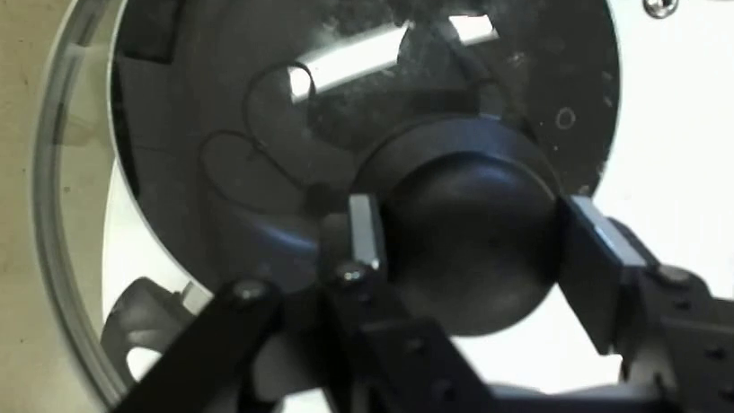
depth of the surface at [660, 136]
17.1 inches
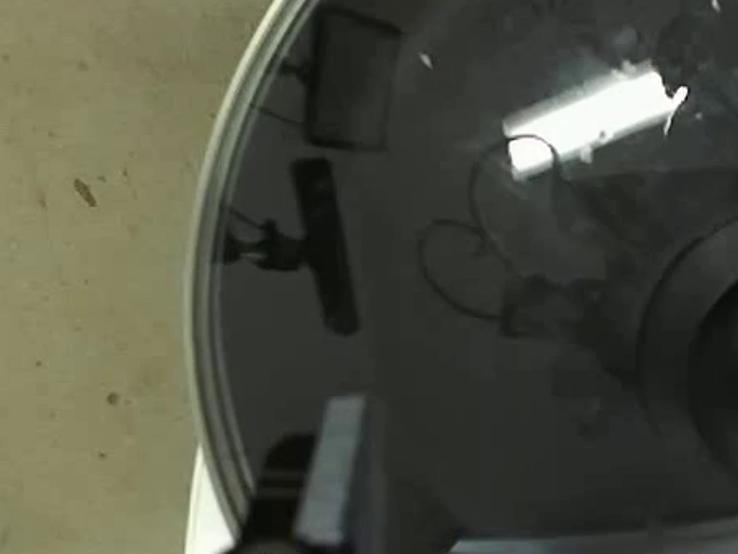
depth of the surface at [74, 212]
45.7 inches
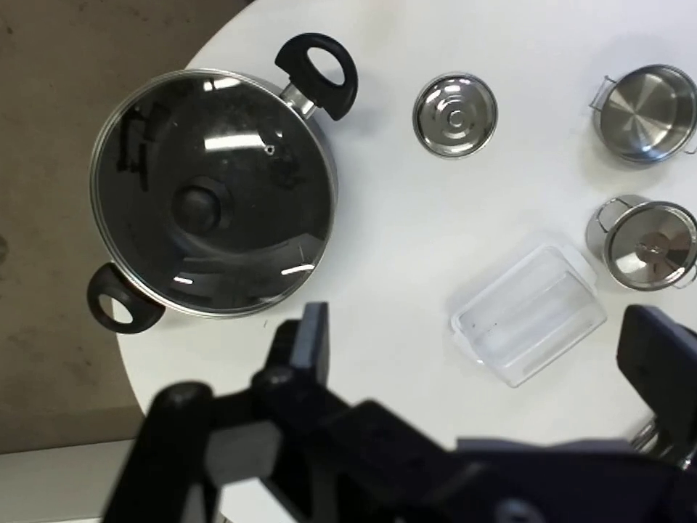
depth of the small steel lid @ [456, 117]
22.8 inches
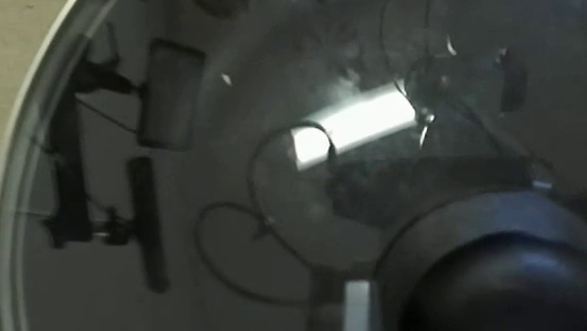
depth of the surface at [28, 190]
8.2 inches
